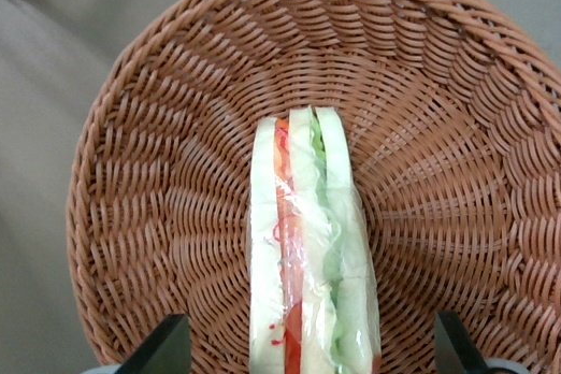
(1) What's the along-axis gap between the gripper tips and the sandwich near <311, 268>? Tell me briefly.
Solution: 0.008m forward.
(2) what's the in-plane offset to the sandwich near <311, 268> from the tool tip's line
Answer in a sentence.
Solution: Move 0.000m right and 0.009m up to align with the sandwich near <311, 268>.
